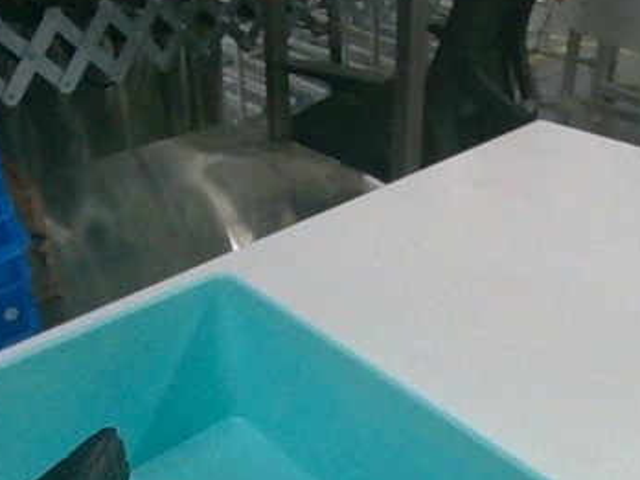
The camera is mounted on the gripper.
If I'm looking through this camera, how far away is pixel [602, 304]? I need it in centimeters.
58.5 cm.
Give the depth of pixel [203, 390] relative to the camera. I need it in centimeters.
44.5 cm.
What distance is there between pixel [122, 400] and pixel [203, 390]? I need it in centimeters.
5.1 cm.
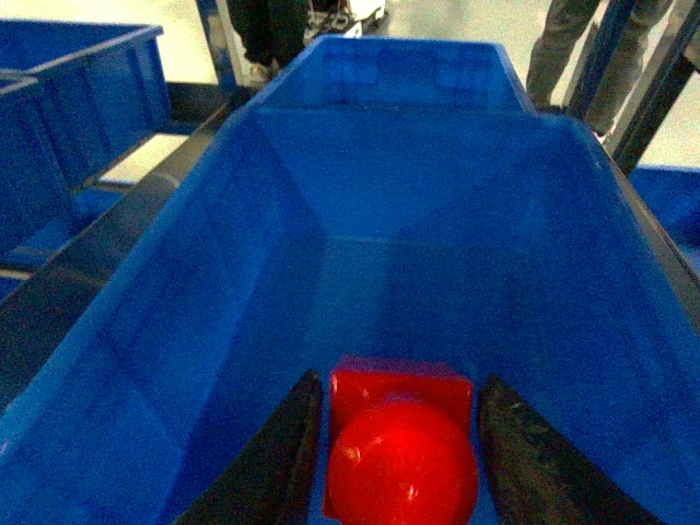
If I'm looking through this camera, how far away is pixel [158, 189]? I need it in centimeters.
61.8 cm.
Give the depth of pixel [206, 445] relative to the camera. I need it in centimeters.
34.4 cm.
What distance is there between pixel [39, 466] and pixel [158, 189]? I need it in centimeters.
48.6 cm.
